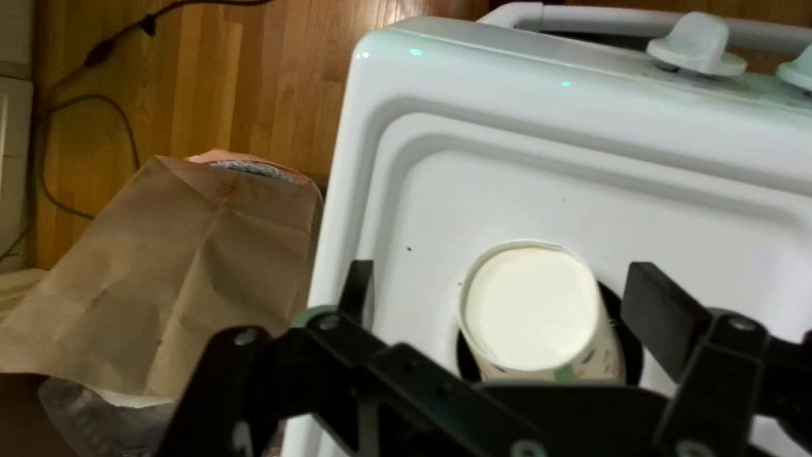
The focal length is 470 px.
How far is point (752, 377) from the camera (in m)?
0.088
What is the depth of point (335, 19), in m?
1.155
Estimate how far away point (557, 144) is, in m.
0.230
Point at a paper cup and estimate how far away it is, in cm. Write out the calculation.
Location: (534, 319)
Edges: (459, 310), (606, 311)
Span in the image = √((606 − 459)² + (311 − 310)²) = 147 px
Physical span ≈ 6.0 cm
Distance from the camera = focal length × physical span ÷ span in the image = 470 × 6.0 ÷ 147 = 19.2 cm
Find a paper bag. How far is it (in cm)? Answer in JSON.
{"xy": [187, 264], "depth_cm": 44.2}
